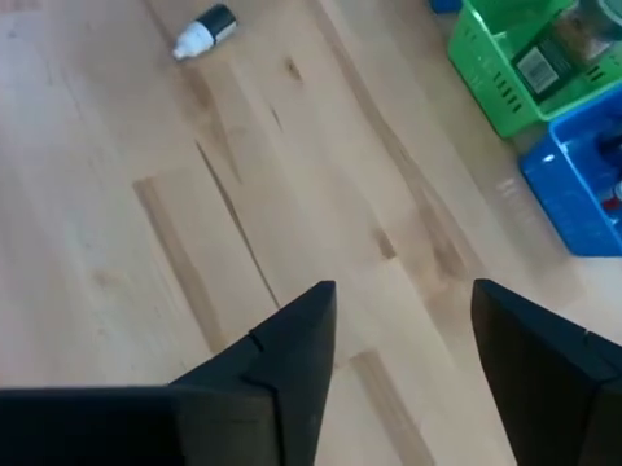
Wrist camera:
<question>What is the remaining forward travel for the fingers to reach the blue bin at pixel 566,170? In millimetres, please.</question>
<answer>196</answer>
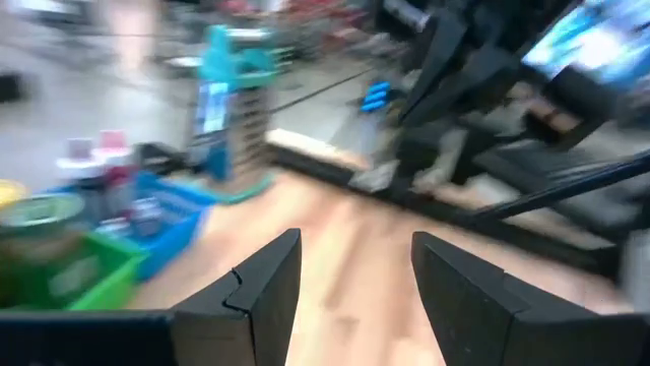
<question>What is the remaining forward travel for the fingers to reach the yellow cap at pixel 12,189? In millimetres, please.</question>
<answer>156</answer>
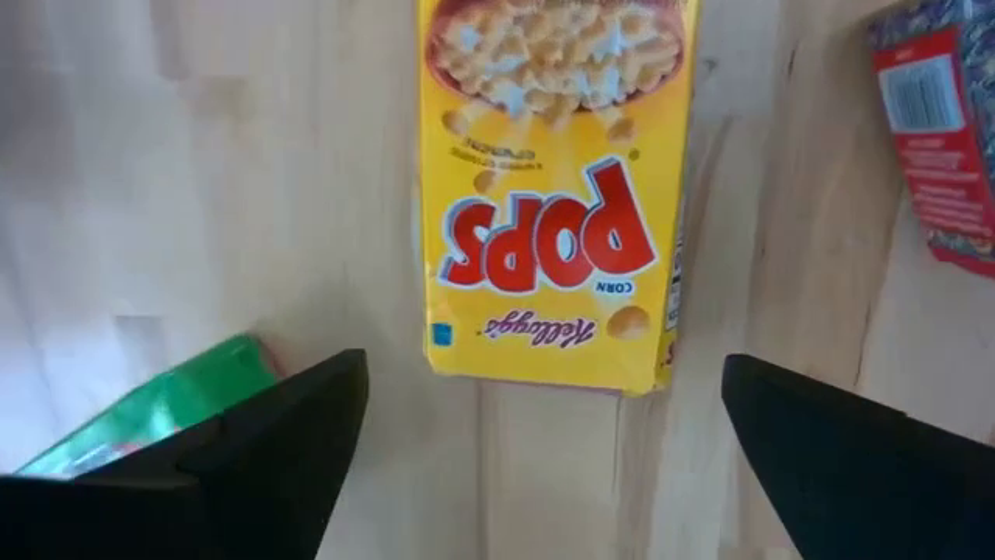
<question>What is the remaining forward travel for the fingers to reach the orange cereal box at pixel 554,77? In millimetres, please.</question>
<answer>44</answer>
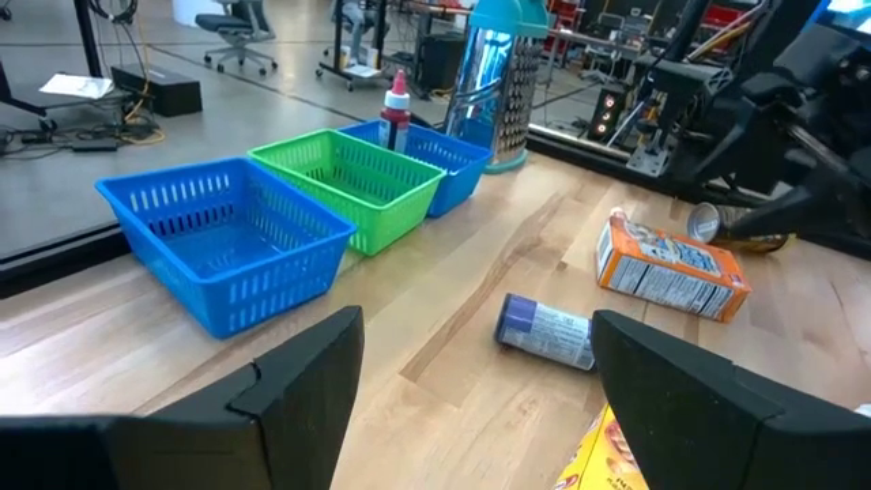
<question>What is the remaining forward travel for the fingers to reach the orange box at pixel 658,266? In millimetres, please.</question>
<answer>305</answer>
